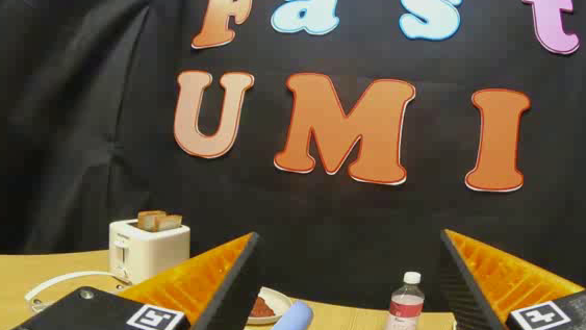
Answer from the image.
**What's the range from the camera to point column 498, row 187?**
About 705 millimeters.

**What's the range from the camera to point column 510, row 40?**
About 711 millimeters.

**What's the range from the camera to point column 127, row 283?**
About 631 millimeters.

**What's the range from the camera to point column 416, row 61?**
About 793 millimeters.

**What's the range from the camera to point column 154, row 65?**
About 1082 millimeters.

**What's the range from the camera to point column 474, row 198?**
About 722 millimeters.

